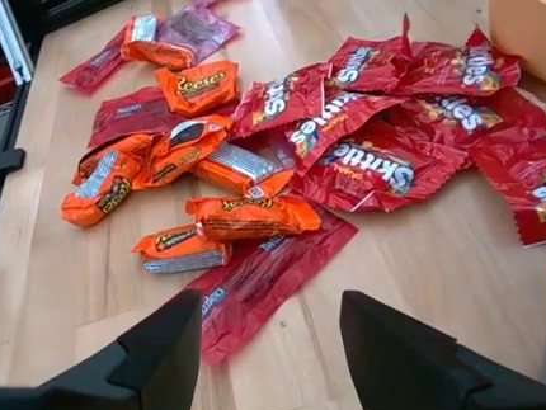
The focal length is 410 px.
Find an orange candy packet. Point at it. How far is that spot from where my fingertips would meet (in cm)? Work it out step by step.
Where the fingertips would meet: at (274, 301), depth ≈ 10.9 cm
Orange candy packet: at (230, 217), depth ≈ 22.9 cm
Ahead = object depth − fingertip depth = 22.9 − 10.9 = 12.0 cm
Right of the fingertips ≈ -1.3 cm
Down from the fingertips ≈ -2.6 cm
Total distance = √(ahead² + right² + down²) = √(12.0² + (-1.3)² + (-2.6)²) = 12.3 cm
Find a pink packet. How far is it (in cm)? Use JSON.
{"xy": [93, 71], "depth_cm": 43.7}
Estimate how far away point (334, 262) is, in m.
0.227
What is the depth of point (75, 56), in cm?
48.8
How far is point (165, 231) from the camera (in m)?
0.260
